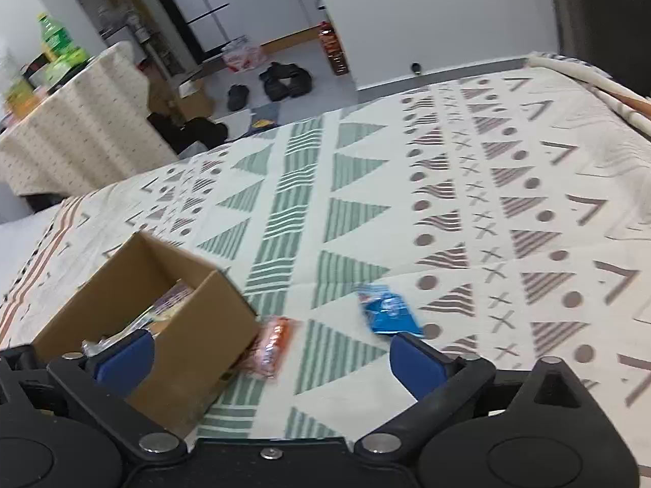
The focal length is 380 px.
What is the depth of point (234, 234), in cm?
47.1
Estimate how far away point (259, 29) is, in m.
2.41
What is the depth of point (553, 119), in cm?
32.6
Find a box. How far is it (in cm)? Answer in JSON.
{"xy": [214, 328], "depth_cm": 27.9}
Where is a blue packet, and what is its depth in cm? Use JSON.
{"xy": [386, 310], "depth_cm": 26.6}
